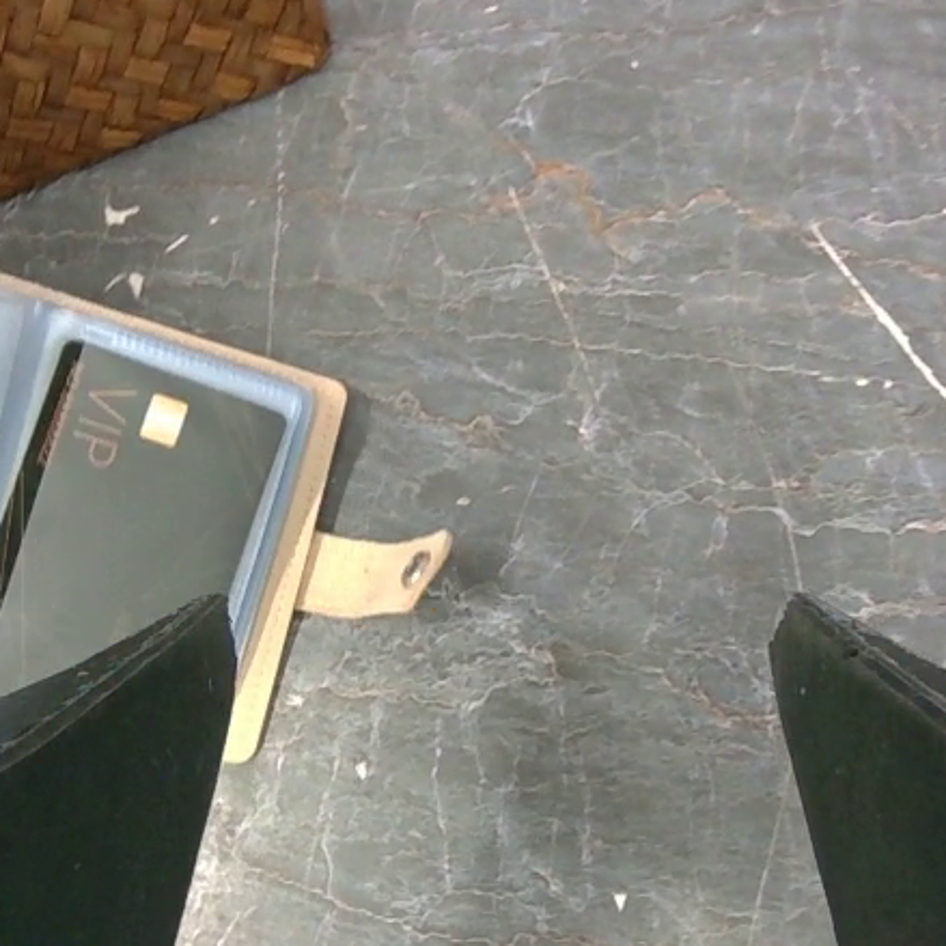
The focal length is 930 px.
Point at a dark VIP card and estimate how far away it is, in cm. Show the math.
Pixel: (151, 449)
Opposite edges: (8, 509), (229, 588)
Size in the image = √((229 - 8)² + (588 - 509)²) = 235 px
Actual size ≈ 5.1 cm
Distance from the camera = focal length × actual size / size in the image = 930 × 5.1 / 235 = 20.2 cm
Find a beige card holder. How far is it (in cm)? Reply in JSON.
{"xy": [337, 578], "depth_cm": 25.2}
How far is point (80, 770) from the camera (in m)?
0.095
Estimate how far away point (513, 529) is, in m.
0.253
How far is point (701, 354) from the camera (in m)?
0.262
